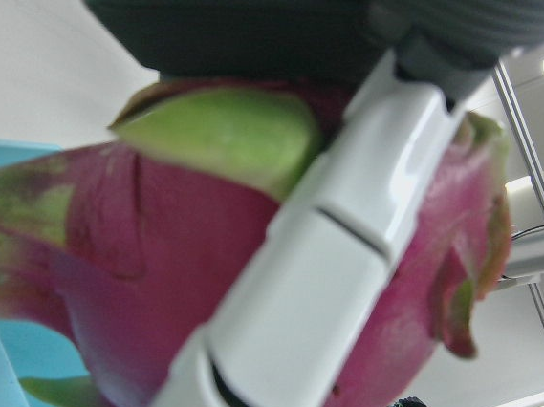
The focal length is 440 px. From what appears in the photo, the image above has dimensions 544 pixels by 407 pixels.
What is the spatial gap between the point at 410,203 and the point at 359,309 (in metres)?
0.019

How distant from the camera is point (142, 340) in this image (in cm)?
11.5

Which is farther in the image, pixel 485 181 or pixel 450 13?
pixel 485 181

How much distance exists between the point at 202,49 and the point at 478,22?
0.174 ft

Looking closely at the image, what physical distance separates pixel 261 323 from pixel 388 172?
0.030 m

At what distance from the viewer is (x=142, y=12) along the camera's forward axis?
0.087m

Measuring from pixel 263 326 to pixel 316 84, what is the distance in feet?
0.184

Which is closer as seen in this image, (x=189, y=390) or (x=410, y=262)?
(x=189, y=390)

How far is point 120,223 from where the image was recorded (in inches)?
4.20

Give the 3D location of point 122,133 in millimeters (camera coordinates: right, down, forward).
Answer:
(-29, -14, 85)

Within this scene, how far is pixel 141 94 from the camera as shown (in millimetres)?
103

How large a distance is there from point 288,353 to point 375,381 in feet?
0.254

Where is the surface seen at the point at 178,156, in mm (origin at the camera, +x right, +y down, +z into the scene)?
(-18, -9, 85)

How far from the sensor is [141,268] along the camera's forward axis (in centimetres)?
10.7

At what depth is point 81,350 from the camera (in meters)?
0.127

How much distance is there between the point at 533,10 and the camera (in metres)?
0.067

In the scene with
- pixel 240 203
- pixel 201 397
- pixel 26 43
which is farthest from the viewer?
pixel 26 43

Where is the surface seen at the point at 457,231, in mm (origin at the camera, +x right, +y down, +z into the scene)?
(43, 7, 104)

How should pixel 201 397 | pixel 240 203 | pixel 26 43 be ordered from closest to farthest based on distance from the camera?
pixel 201 397 < pixel 240 203 < pixel 26 43

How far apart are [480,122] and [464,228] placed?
25 mm

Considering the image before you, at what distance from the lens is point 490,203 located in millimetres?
107

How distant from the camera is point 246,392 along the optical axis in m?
0.061

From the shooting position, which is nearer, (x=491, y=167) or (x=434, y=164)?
(x=434, y=164)
